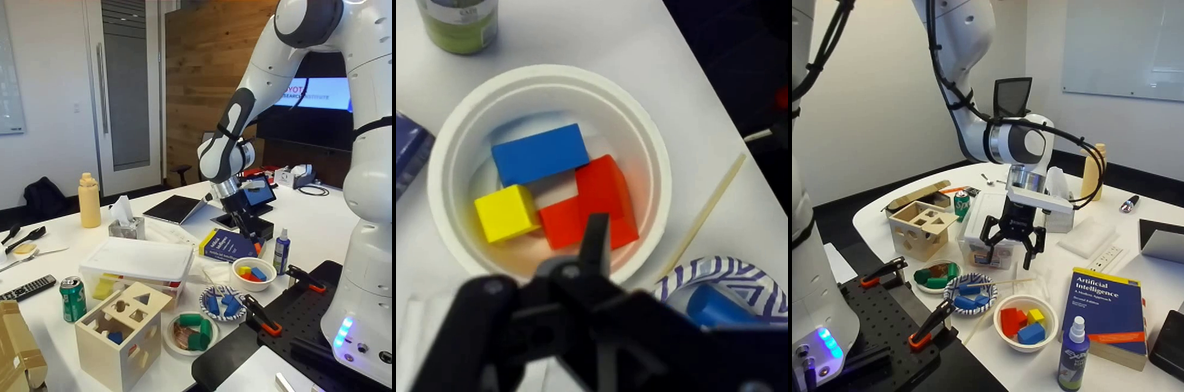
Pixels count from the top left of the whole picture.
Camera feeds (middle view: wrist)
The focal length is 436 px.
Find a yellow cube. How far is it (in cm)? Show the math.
Location: (502, 213)
Edge pixels: (499, 190), (515, 237)
Size in the image = sqrt((515 - 499)^2 + (237 - 190)^2) = 50 px
Physical size ≈ 3.2 cm
Depth = focal length * physical size / size in the image = 436 * 3.2 / 50 = 27.9 cm
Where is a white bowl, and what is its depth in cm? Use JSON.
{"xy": [441, 171], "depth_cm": 26.4}
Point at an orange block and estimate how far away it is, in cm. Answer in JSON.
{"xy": [560, 223], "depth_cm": 29.9}
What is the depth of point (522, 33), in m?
0.343
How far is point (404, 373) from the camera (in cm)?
27.9
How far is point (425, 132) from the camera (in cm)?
27.5
